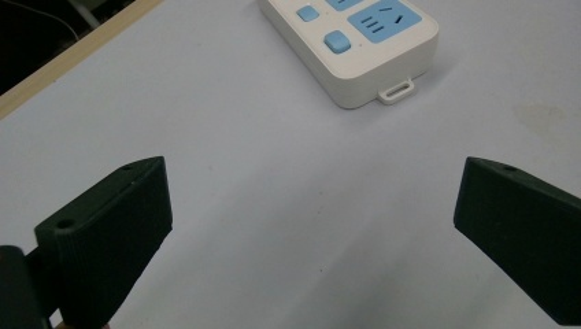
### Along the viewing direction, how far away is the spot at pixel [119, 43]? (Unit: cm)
I'd estimate 30.8cm.

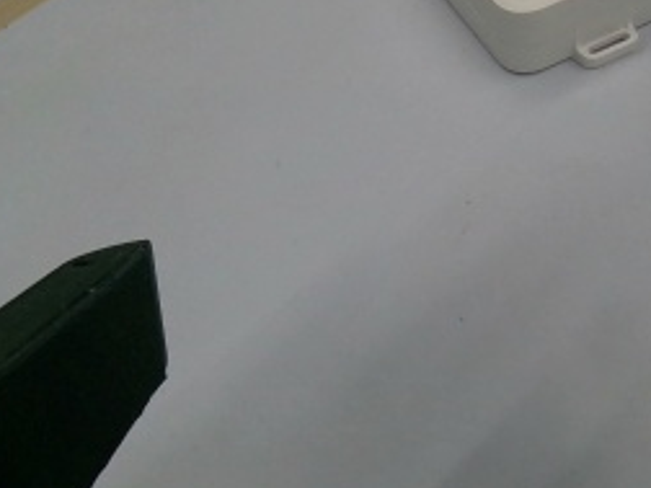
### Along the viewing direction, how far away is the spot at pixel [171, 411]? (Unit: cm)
I'd estimate 17.5cm.

